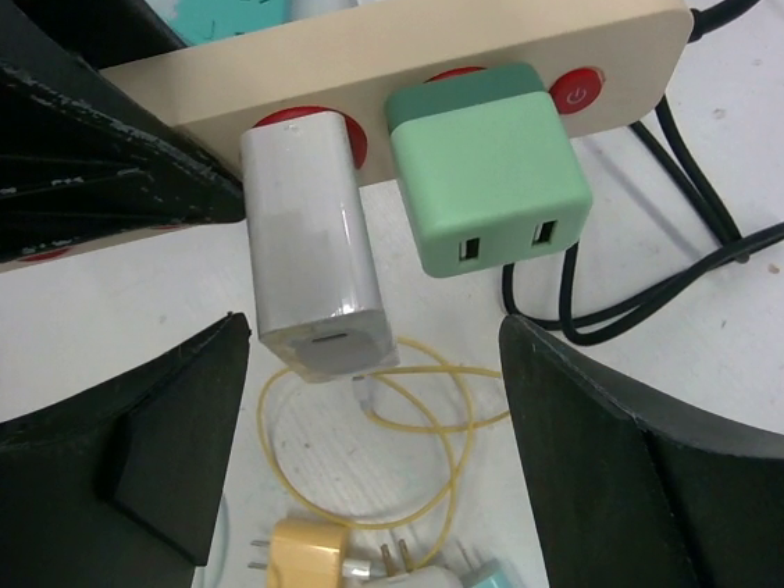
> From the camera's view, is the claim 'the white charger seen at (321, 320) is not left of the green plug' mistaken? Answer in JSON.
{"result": "yes"}
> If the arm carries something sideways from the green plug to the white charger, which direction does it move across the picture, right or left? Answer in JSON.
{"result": "left"}
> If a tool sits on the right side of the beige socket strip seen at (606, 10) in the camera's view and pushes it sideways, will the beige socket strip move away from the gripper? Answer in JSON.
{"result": "no"}
